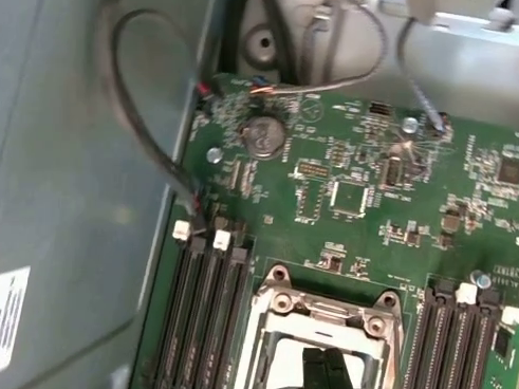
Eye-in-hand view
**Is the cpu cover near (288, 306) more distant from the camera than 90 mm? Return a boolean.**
true

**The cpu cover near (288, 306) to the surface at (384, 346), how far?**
about 49 mm

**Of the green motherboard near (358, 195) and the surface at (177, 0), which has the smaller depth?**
the surface at (177, 0)

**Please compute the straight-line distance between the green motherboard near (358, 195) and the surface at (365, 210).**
about 8 mm

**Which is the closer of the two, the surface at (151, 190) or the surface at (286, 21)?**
the surface at (151, 190)

